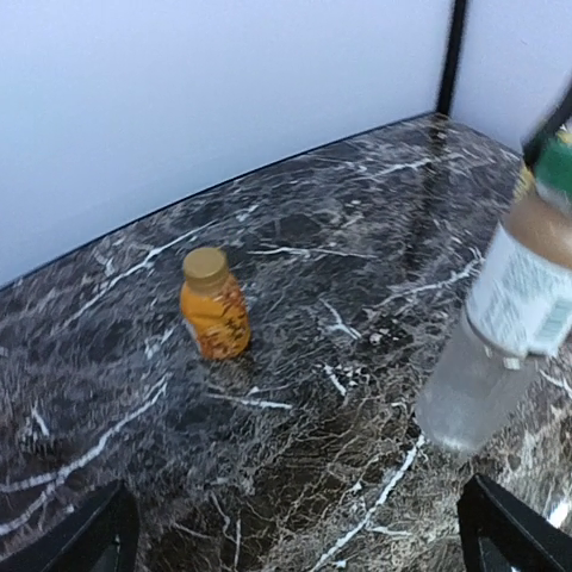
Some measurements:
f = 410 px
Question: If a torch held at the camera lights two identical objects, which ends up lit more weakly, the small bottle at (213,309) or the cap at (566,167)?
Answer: the small bottle

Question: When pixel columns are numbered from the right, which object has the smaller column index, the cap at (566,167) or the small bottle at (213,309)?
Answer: the cap

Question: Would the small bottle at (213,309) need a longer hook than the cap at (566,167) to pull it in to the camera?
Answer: yes

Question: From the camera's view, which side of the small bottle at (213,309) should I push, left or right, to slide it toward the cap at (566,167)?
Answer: left

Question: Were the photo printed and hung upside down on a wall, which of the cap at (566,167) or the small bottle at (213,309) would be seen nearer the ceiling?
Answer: the small bottle

